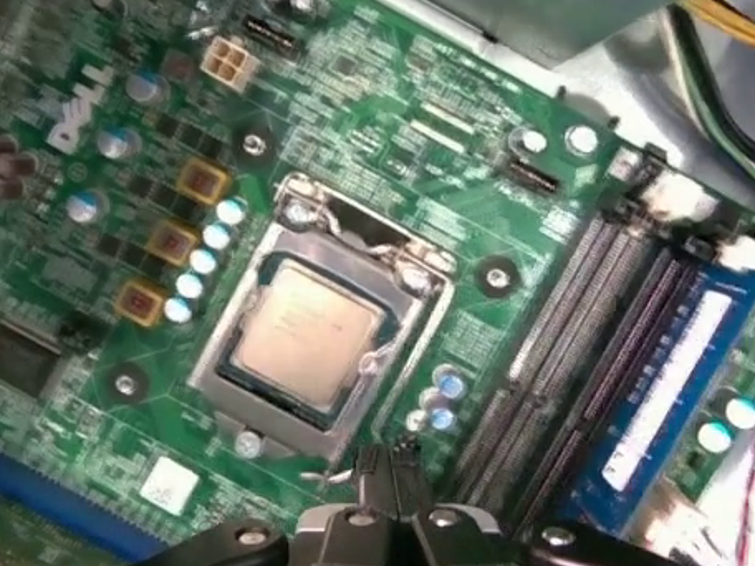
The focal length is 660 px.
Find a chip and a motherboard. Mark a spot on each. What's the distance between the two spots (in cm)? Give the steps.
Chip: pixel (14, 358), depth ≈ 17.8 cm
Motherboard: pixel (257, 234), depth ≈ 17.7 cm
Difference across the image ≈ 7.5 cm
Depth difference = 17.8 - 17.7 = 0.1 cm
Straight-line distance = √(difference across the image² + depth difference²) = √(7.5² + 0.1²) = 7.5 cm
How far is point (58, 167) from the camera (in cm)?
17.9
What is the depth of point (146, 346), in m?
0.180
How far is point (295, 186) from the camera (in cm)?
17.6
